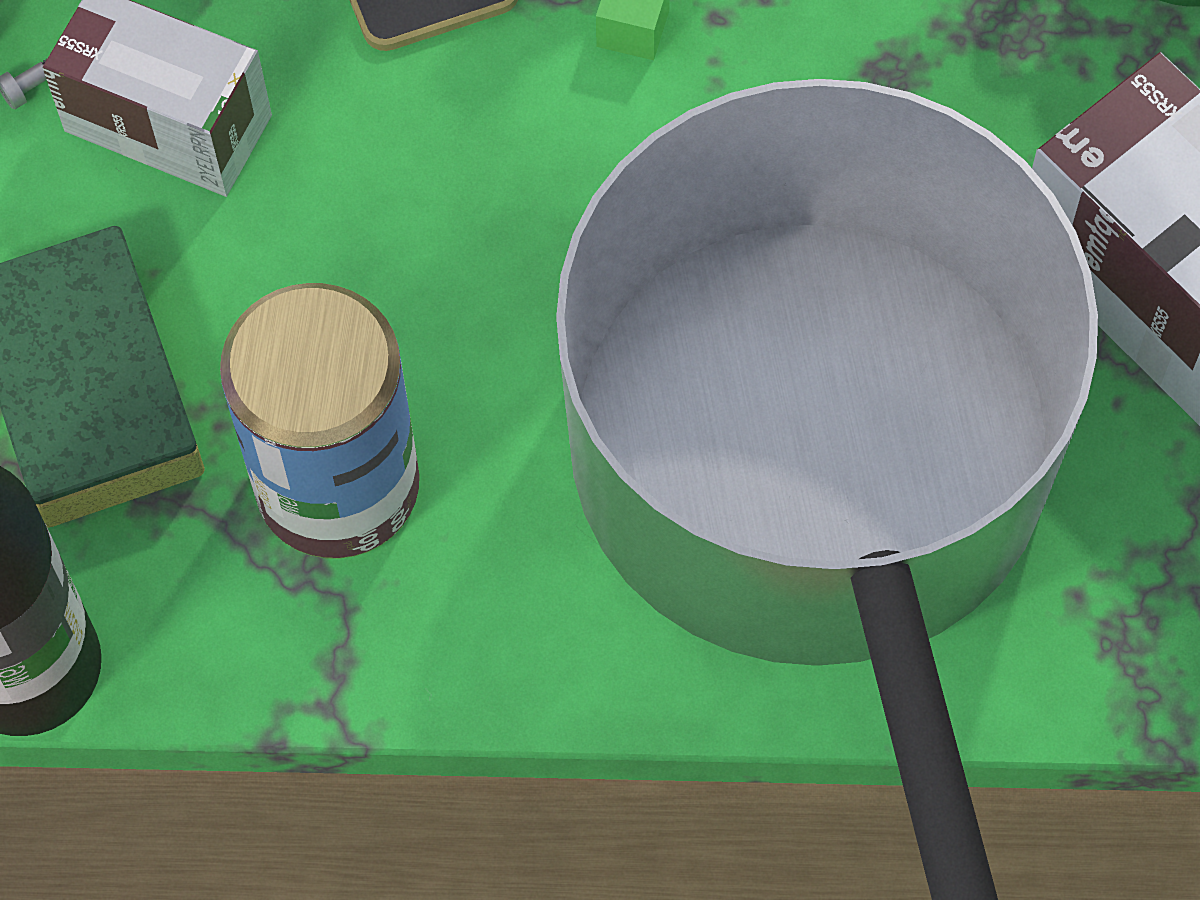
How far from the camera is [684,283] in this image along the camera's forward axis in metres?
1.29

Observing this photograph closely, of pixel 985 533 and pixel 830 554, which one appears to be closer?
pixel 985 533

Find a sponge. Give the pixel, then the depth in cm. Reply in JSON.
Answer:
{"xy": [88, 380], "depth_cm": 124.2}

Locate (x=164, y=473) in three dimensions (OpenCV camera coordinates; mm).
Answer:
(-173, 9, 1243)

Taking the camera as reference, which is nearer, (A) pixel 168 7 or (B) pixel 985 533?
(B) pixel 985 533

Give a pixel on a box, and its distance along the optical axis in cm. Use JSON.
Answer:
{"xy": [159, 91], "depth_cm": 126.4}

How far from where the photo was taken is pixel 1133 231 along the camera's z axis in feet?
3.96

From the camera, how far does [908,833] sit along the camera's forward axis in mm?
1895

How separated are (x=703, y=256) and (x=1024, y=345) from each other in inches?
5.37

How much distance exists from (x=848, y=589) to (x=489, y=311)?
8.91 inches

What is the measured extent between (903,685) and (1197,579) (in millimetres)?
198

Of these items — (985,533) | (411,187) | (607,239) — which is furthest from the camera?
(411,187)

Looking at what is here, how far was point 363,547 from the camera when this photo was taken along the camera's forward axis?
4.054 ft

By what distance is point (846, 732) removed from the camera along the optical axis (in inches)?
47.84

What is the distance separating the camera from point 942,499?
4.095 feet

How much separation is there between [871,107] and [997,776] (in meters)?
0.26

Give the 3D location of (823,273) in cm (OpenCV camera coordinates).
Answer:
(9.2, -7.3, 128.8)

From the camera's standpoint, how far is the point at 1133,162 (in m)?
1.22

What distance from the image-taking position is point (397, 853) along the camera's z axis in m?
1.89
